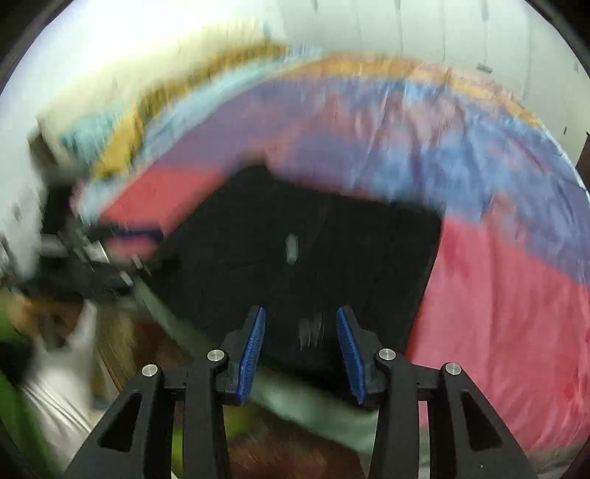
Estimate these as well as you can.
At what distance from the camera does the point @ (350, 258) appear?
=> 7.6 in.
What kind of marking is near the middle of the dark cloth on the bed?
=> a small pale patch
is point (434, 327) closer than 4 in to the camera
(Y/N)
=> N.
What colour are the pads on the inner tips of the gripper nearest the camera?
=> blue
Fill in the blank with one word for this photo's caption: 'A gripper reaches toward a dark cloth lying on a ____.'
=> bed
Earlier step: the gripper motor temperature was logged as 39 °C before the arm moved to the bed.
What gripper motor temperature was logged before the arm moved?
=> 39 °C
Tell me how far into the scene point (188, 94) sits, measured from the camera.
=> 30.3 in.
